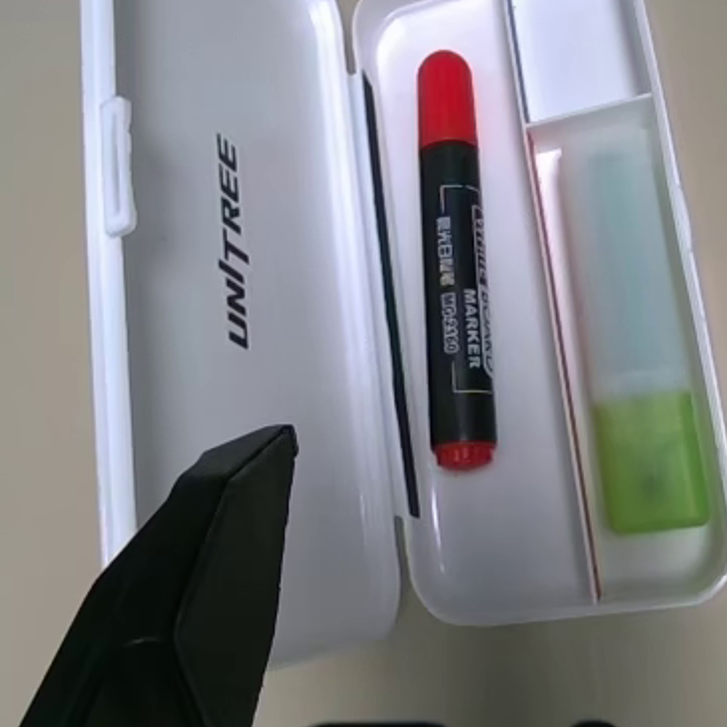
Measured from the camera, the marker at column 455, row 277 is 217 millimetres away.
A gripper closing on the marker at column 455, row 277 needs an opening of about 17 millimetres.
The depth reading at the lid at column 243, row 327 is 185 millimetres.
